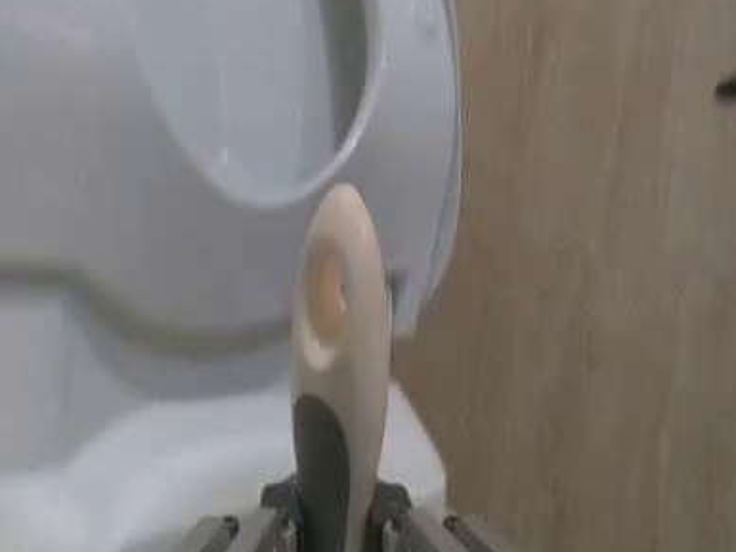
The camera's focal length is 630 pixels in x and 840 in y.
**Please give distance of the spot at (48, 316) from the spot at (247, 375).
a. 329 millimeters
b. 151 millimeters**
b. 151 millimeters

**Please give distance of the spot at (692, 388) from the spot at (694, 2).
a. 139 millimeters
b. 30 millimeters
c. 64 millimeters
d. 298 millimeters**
d. 298 millimeters

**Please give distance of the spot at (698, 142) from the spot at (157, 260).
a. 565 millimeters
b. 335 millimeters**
a. 565 millimeters

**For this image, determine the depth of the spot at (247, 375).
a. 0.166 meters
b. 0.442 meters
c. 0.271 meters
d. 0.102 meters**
b. 0.442 meters

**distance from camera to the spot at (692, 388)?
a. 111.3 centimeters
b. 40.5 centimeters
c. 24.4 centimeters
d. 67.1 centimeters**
d. 67.1 centimeters

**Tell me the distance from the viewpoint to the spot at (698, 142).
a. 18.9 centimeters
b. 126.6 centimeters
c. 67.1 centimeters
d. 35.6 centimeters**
c. 67.1 centimeters

